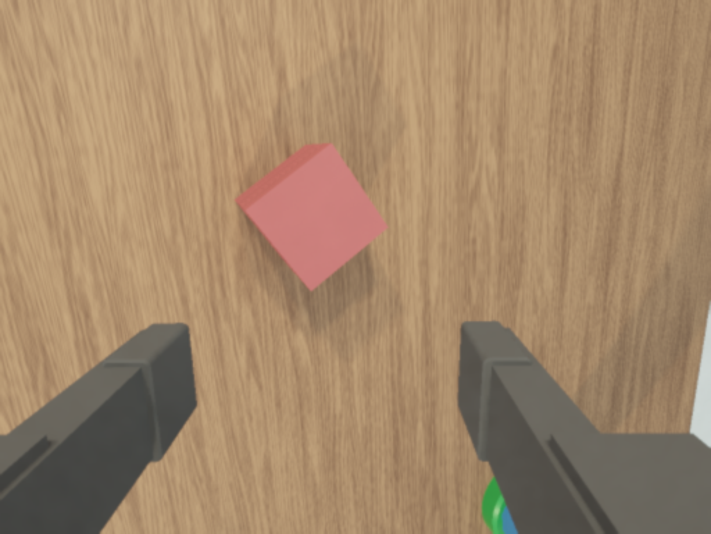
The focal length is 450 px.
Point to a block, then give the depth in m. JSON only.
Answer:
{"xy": [313, 212], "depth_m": 0.251}

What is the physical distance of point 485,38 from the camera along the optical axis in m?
0.33

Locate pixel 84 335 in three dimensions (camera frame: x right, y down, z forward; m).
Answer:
(-0.167, 0.042, 0.280)

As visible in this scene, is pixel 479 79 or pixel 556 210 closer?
pixel 479 79

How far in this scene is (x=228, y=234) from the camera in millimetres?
296

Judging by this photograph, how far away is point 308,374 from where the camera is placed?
339mm

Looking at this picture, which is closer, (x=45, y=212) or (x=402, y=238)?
(x=45, y=212)

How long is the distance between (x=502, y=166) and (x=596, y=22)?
0.13 m

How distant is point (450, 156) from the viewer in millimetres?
338

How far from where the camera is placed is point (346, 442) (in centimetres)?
36.5

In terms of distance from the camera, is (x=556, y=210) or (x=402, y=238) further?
(x=556, y=210)

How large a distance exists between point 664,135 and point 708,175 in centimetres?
7.8

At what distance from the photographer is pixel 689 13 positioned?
0.38m

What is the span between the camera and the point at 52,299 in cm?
26.9

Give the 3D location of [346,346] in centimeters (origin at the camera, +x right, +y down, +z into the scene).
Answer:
(-0.7, 6.1, 34.5)

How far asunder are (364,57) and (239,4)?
0.08 metres

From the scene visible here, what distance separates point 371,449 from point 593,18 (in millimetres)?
385

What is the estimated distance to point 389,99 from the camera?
312 millimetres
